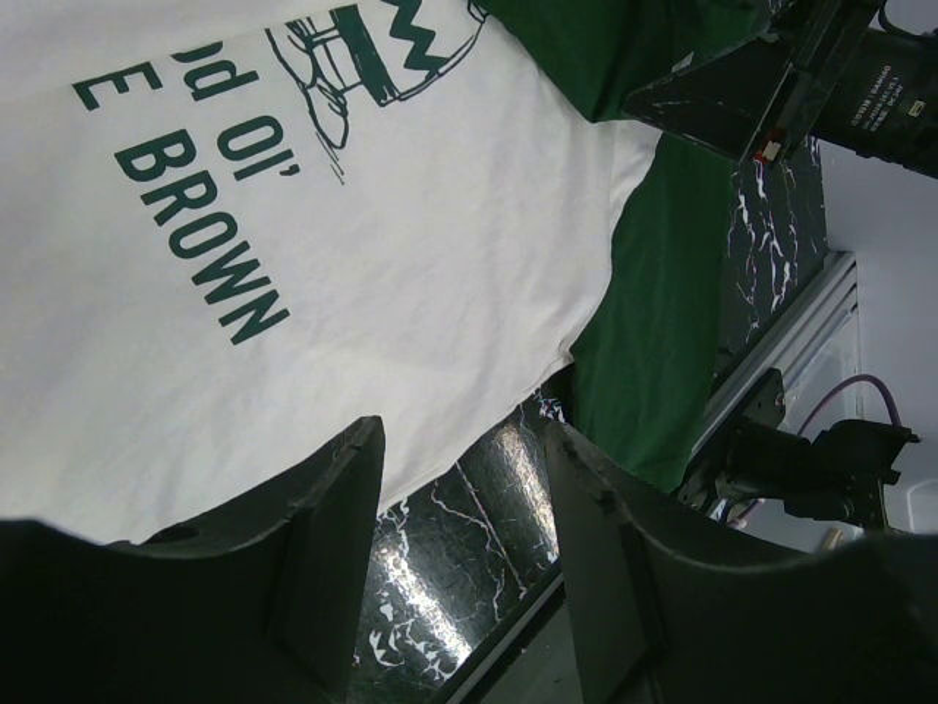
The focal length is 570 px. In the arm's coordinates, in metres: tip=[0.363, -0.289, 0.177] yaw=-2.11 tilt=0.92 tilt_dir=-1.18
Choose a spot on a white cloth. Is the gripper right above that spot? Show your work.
White cloth: pixel (431, 206)
Spot straight below the gripper: (261, 349)
Offset right in the image: about 0.095 m
Offset up in the image: about 0.071 m
Image right, in the arm's axes = (cos(yaw), sin(yaw)) = (cos(-2.11), sin(-2.11)) = (-0.513, -0.858)
Image up, in the arm's axes = (-sin(yaw), cos(yaw)) = (0.858, -0.513)
Move = offset right * image right + offset up * image up = 0.095 * (-0.513, -0.858) + 0.071 * (0.858, -0.513) = (0.012, -0.118) m
Target = tip + move = (0.363, -0.289) + (0.012, -0.118) = (0.375, -0.407) m
Distance to move = sqrt(0.012^2 + (-0.118)^2) = 0.119 m
Lined up (within 0.02 m)? 0.119 >= 0.02, so no
